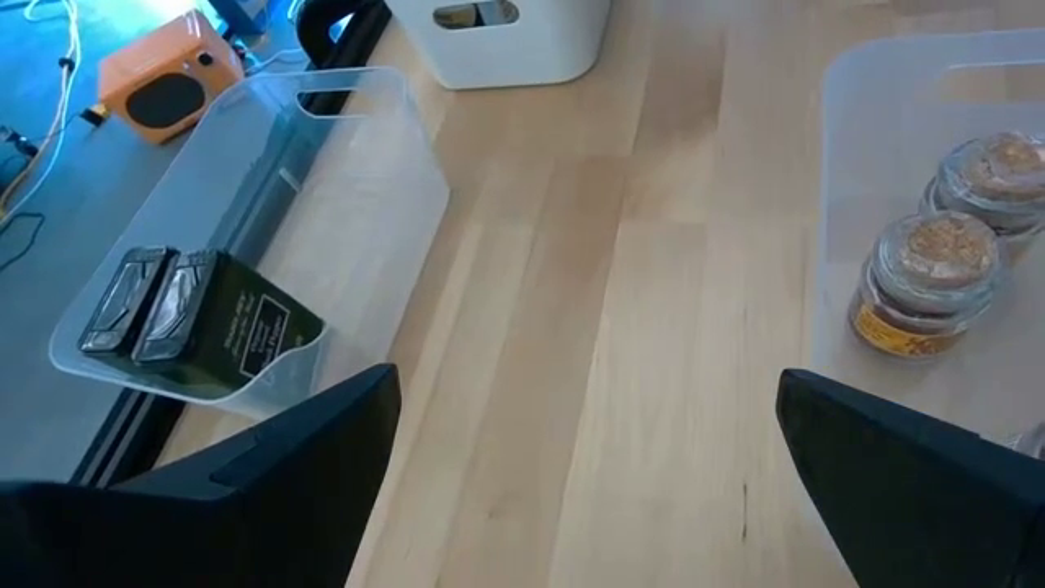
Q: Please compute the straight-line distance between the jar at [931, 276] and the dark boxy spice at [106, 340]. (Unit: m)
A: 0.331
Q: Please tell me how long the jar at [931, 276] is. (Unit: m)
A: 0.060
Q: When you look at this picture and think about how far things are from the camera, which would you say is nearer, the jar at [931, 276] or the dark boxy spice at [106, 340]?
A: jar
